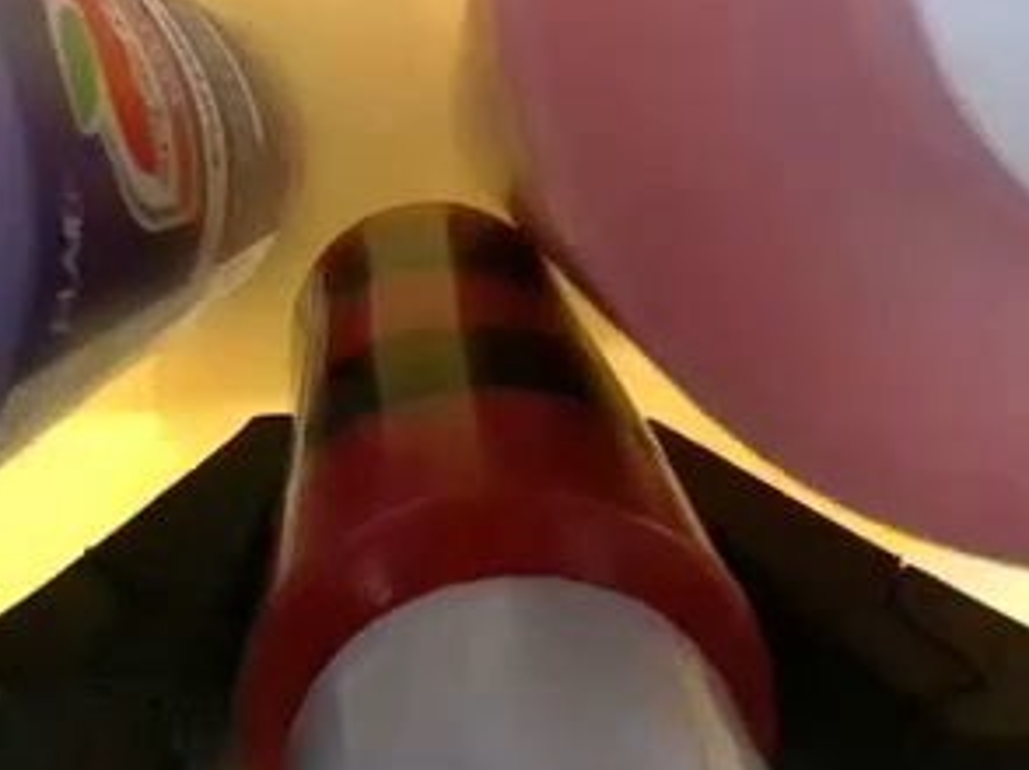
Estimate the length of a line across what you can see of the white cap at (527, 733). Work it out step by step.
True size ~ 2.3 cm
Opposite edges: (292, 733), (743, 733)
Size in the image = 743 - 292 = 451 px
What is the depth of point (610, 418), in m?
0.08
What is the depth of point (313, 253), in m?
0.18
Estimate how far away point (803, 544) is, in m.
0.08
